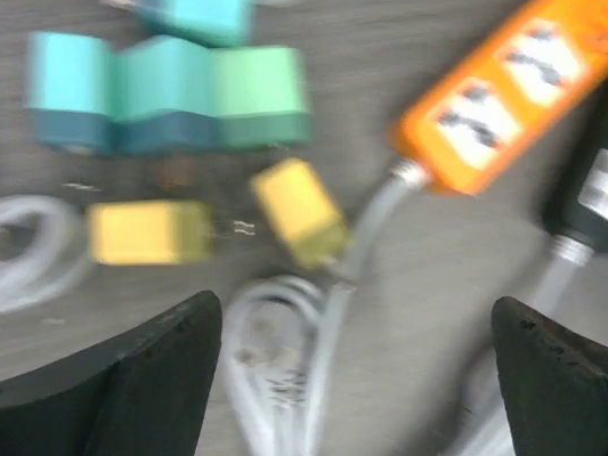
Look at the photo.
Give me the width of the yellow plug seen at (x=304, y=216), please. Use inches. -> 1.1 in
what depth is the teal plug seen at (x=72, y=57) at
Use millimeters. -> 200 mm
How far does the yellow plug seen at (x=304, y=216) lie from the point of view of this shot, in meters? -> 0.218 m
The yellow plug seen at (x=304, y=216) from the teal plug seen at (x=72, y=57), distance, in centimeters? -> 11.4 cm
